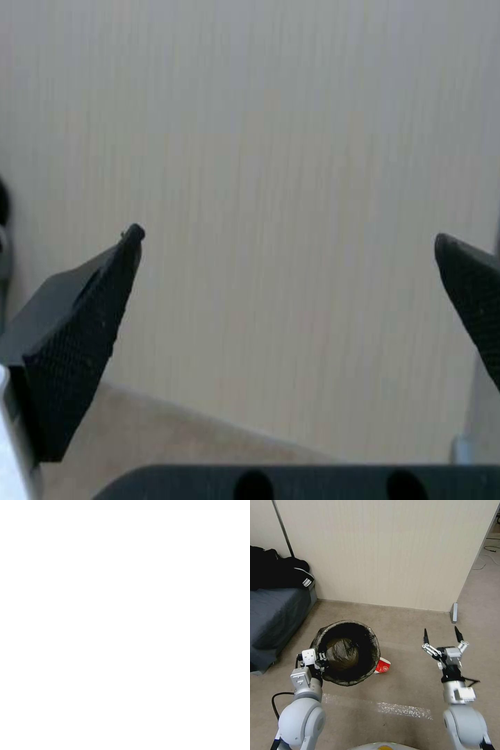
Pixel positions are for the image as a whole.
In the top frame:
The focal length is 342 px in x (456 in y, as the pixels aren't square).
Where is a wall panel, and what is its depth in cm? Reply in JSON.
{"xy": [291, 174], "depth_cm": 74.9}
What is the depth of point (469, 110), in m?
0.668
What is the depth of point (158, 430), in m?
0.787
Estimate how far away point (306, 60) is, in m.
0.719
